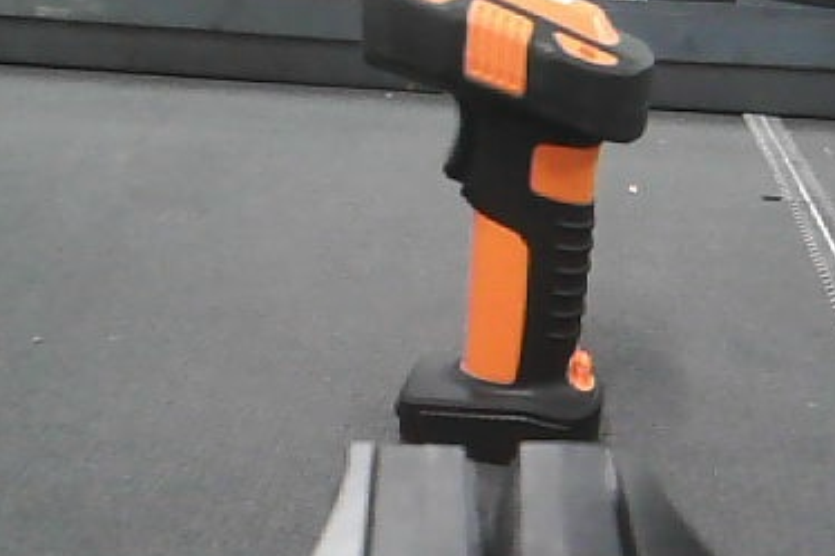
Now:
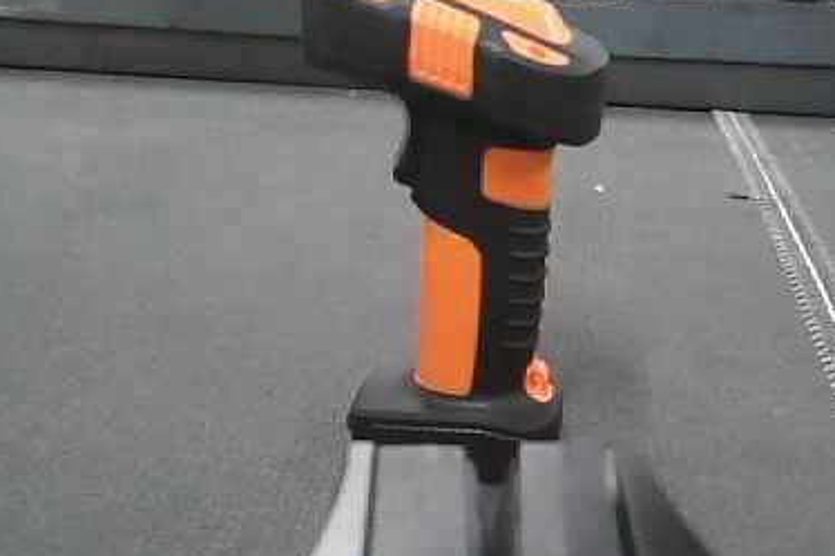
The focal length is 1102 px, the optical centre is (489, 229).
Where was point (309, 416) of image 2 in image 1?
[357, 403]
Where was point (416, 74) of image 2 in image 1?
[471, 74]
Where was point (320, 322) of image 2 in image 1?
[365, 315]
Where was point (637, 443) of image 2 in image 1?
[674, 433]
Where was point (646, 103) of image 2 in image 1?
[678, 106]
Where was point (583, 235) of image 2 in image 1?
[618, 234]
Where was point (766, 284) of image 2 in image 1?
[799, 283]
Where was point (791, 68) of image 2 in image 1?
[822, 72]
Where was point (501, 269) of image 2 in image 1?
[547, 262]
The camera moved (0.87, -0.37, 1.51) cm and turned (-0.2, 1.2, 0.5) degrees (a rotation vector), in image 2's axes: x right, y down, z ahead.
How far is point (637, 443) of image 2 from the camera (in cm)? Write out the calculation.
Match in image 1: (674, 433)
Lens distortion: small
With the camera's turn undone = (674, 433) rotated by (0.2, -1.2, -0.5) degrees = (652, 427)
Shift in y = 427 - 443 = -16 px
Pixels from centre = 427 - 229 = 198 px
Depth = (focal length * move down - pixels from centre * move ahead) / shift = (1102 * (-0.37) - 198 * 1.51) / (-16) = (-407.74 - 298.98) / (-16) = -706.72 / (-16) = 44.2 cm
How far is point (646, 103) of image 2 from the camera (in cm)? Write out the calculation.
Match in image 1: (678, 106)
Lens distortion: small
With the camera's turn undone = (678, 106) rotated by (0.2, -1.2, -0.5) degrees = (653, 101)
Shift in x = 653 - 646 = 7 px, too small to triangulate
Depth by eye ~ 90.4 cm
